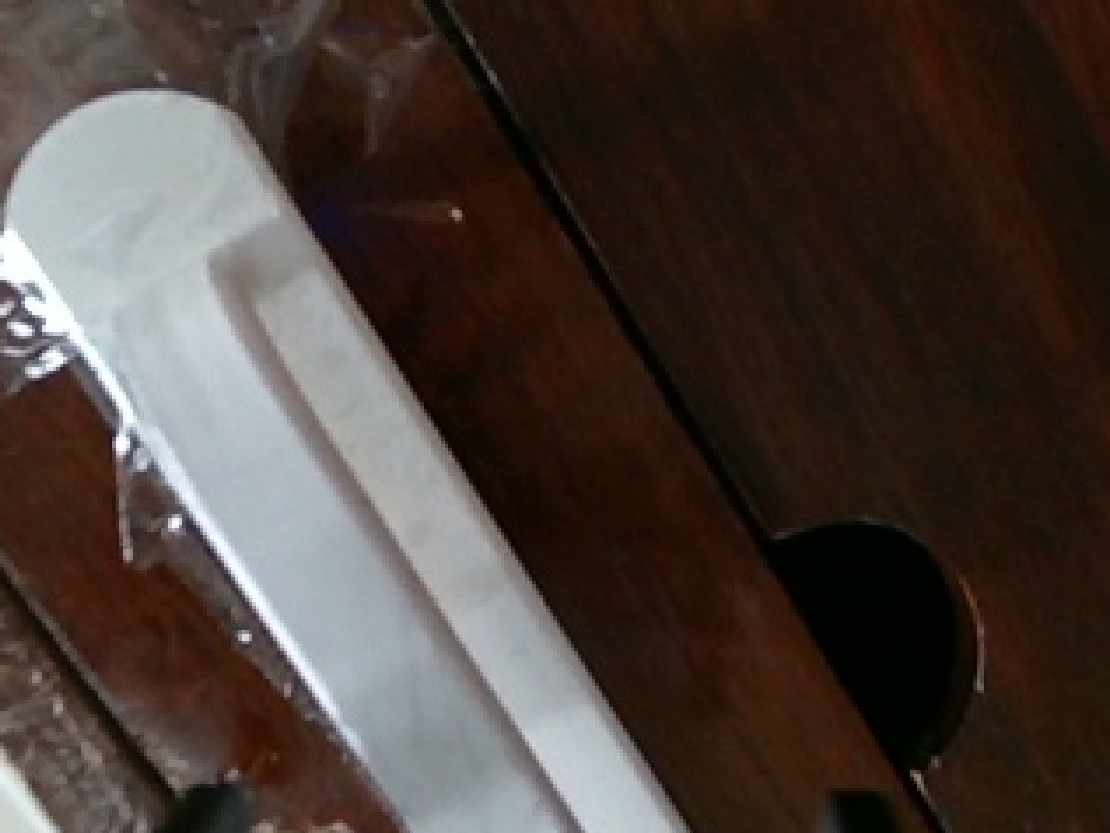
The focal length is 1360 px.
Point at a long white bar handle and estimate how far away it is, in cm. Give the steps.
Position in the image: (295, 491)
Opposite edges: (321, 704), (524, 568)
Apparent size = sqrt((524 - 321)^2 + (704 - 568)^2) = 244 px
Physical size: about 2.9 cm
Distance from the camera = focal length * physical size / apparent size = 1360 * 2.9 / 244 = 16.2 cm
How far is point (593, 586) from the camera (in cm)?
18.3
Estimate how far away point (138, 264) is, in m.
0.151
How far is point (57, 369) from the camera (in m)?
0.164
